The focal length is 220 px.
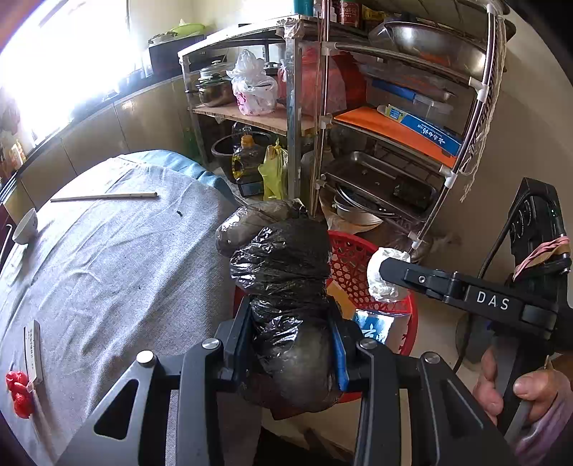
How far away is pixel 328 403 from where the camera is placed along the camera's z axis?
80 mm

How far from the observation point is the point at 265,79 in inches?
19.24

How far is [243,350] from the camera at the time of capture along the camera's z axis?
82 mm

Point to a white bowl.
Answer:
(25,225)

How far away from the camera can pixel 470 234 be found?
0.620 metres

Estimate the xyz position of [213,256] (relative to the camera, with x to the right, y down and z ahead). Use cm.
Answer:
(-8.1, 1.1, 23.7)

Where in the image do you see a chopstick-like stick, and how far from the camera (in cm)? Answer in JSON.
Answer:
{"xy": [103, 196], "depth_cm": 34.3}

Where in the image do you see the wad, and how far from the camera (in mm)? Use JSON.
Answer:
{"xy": [375, 284], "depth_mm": 174}

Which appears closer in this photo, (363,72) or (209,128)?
(363,72)

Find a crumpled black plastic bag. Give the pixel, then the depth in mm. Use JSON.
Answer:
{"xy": [283, 283], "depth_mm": 100}

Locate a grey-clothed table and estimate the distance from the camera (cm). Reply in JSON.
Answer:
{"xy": [107, 269], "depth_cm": 23.2}

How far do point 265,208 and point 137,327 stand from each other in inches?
7.44

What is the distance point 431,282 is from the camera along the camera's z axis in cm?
12.2

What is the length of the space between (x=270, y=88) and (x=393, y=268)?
1.939 feet

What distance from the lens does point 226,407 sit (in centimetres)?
15.5

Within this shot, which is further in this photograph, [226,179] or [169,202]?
[226,179]

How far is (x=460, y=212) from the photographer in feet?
2.033

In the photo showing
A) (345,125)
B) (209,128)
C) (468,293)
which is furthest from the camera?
(209,128)

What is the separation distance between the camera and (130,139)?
41.98 inches

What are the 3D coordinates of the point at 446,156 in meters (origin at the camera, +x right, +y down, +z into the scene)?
(0.329, -0.185, 0.335)

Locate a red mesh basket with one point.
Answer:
(358, 258)

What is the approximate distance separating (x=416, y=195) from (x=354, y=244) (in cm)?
33.3

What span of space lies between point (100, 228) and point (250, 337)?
371 mm
